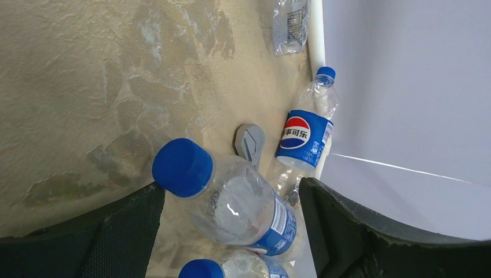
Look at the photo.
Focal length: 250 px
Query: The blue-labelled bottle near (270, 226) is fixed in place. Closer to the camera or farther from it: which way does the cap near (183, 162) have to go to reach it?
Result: farther
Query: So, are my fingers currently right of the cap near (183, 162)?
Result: Yes.
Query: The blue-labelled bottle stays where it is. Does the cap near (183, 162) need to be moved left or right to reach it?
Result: right
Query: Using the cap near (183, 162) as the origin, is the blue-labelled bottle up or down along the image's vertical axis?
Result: down
